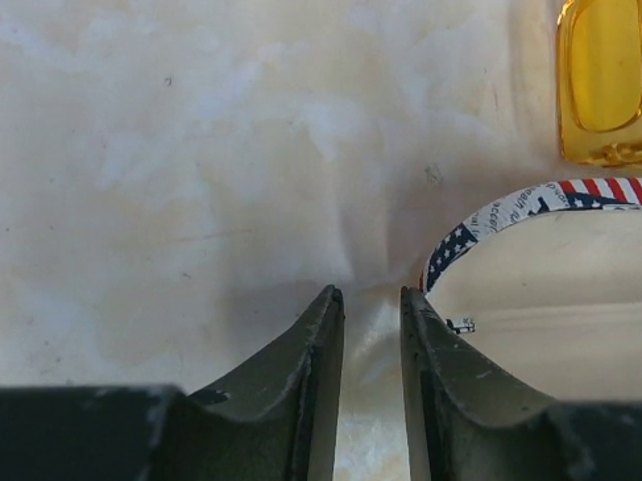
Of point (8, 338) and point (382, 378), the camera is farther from point (382, 378).
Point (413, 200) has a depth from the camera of 0.16 m.
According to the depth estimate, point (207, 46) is 0.14 m from the camera.
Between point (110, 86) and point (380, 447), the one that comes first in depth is point (110, 86).
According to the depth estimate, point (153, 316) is 0.14 m from the camera.
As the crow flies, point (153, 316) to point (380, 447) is 0.08 m.
